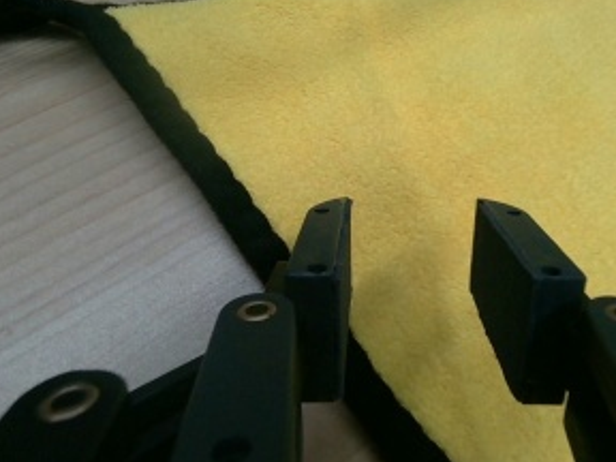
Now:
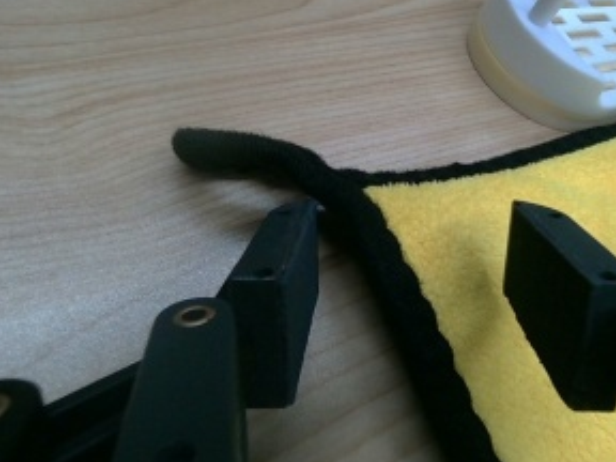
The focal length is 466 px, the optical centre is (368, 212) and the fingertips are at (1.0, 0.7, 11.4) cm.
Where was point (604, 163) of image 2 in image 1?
out of view
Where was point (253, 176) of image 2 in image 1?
[37, 33]
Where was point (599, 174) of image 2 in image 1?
out of view
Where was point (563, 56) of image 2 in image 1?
out of view
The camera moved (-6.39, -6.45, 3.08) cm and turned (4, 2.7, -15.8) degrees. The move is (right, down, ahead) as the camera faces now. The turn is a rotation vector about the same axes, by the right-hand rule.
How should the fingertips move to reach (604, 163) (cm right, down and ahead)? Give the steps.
Same point in image 1: out of view, so can't triangulate
Estimated depth ≈ 16.0 cm
Right of the camera = (x - centre x) × depth / focal length = (604 - 368) × 16.0 / 466 = 8.1 cm
Down from the camera = (y - centre y) × depth / focal length = (163 - 212) × 16.0 / 466 = -1.7 cm
From the fingertips = (right, down, depth) - fingertips = (8.1, -1.7, 16.0) - (1.0, 0.7, 11.4) = (7.1, -2.4, 4.6) cm
Is that point where the fingertips would close? no
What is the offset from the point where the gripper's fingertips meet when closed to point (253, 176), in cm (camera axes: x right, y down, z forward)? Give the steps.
Same point in image 1: (37, 33)
Lens distortion: small
Without the rotation = (37, 33) rotated by (-4, -2.7, 15.8) degrees = (72, -21)
Shift in y = -21 - 176 = -197 px
Pixels from centre = -21 - 212 = -233 px
Depth = (focal length × move down - pixels from centre × move ahead) / shift = (466 × (-6.45) - (-233) × 3.08) / (-197) = (-3005.7 - (-717.64)) / (-197) = -2288.06 / (-197) = 11.6 cm
Right of the camera = (x - centre x) × depth / focal length = (253 - 368) × 11.6 / 466 = -2.9 cm
Down from the camera = (y - centre y) × depth / focal length = (176 - 212) × 11.6 / 466 = -0.9 cm
From the fingertips = (right, down, depth) - fingertips = (-2.9, -0.9, 11.6) - (1.0, 0.7, 11.4) = (-3.9, -1.6, 0.2) cm
Is that point where the fingertips would close? maybe
